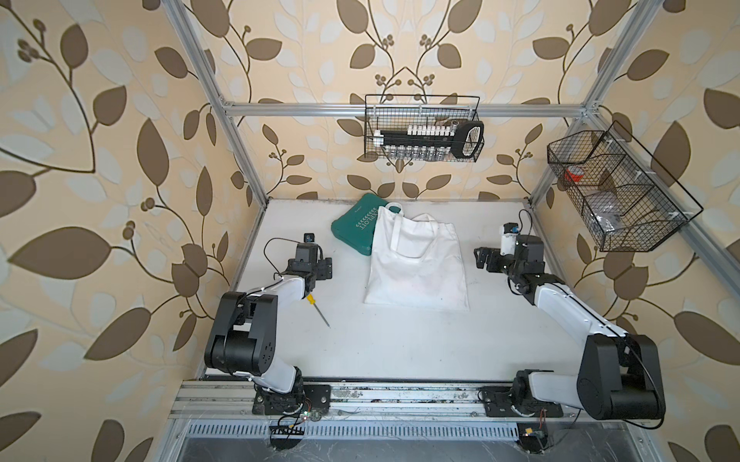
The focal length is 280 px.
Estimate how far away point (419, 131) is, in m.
0.833
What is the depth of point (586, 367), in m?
0.452
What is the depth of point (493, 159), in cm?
110.7
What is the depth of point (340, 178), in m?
1.184
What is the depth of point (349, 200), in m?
1.229
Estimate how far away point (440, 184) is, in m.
1.206
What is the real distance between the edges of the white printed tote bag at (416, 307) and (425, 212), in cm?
40.3
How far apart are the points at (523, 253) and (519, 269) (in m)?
0.040
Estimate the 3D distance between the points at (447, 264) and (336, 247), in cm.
41.6
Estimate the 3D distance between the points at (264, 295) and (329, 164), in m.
0.727
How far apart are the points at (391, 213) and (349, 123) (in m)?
0.357
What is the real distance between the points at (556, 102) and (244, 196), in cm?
118.0
